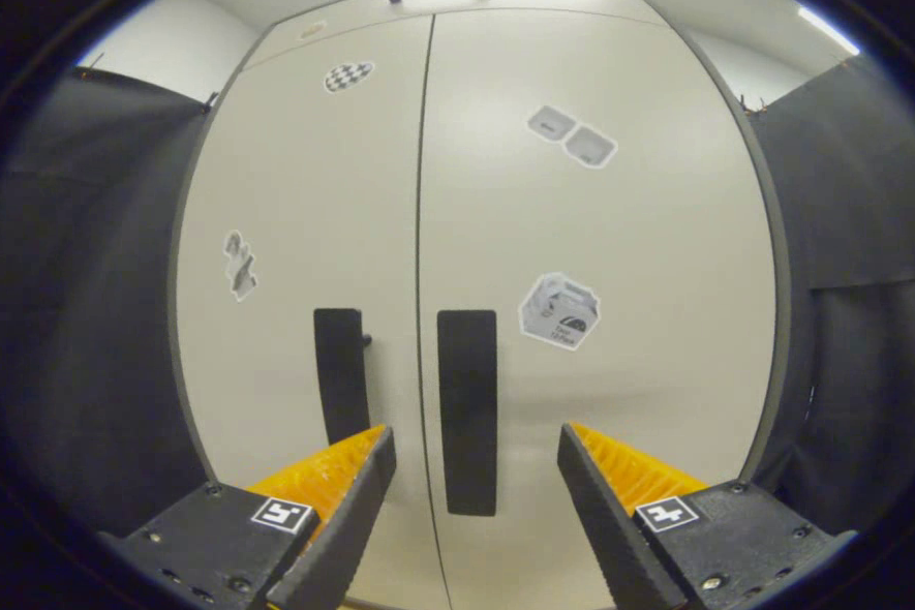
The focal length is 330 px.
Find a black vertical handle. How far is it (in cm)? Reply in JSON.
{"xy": [466, 328], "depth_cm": 16.7}
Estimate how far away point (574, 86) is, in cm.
18.8
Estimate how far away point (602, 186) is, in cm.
18.7
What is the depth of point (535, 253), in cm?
19.3
